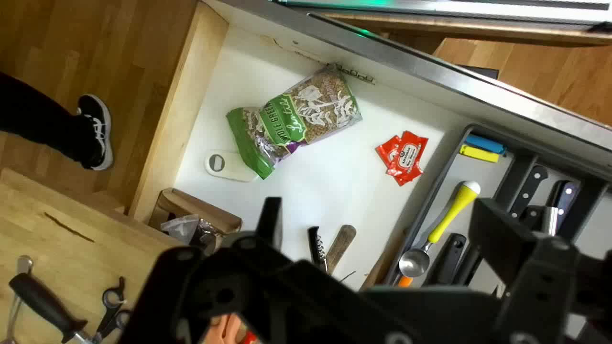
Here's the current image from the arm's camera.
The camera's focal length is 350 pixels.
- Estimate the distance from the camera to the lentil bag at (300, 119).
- Looks like 0.552 m.
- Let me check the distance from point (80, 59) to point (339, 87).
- roughly 1.420 m
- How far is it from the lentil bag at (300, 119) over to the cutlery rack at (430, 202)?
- Best guess: 0.248 m.
